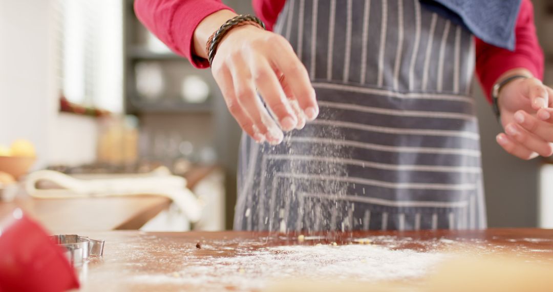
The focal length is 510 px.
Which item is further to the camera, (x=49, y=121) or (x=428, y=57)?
(x=49, y=121)

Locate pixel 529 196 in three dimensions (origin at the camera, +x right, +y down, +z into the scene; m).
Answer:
(1.27, 0.26, 2.54)

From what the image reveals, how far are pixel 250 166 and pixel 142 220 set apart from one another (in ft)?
0.82

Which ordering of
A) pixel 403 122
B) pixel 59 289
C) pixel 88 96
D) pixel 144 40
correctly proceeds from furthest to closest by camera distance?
1. pixel 144 40
2. pixel 88 96
3. pixel 403 122
4. pixel 59 289

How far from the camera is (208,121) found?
3746 millimetres

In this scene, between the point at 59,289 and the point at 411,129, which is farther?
the point at 411,129

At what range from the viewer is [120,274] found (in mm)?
554

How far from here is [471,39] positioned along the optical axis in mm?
1074

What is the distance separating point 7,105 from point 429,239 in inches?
66.9

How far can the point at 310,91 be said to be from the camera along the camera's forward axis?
60 centimetres

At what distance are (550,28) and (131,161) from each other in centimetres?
235

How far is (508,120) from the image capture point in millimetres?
1058

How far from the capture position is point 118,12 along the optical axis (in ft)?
11.0

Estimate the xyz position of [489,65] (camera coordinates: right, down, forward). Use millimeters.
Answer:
(501, -188, 1188)

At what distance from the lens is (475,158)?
1062 mm

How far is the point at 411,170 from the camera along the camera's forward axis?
998 mm

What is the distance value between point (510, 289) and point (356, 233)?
34cm

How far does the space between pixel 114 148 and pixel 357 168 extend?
83.4 inches

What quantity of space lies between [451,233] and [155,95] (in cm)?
290

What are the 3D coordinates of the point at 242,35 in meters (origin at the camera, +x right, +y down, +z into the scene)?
(-0.04, -0.14, 0.65)

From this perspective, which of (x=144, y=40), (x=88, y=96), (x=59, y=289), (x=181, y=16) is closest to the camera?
(x=59, y=289)

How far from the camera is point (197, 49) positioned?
2.69 ft

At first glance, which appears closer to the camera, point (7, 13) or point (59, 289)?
point (59, 289)
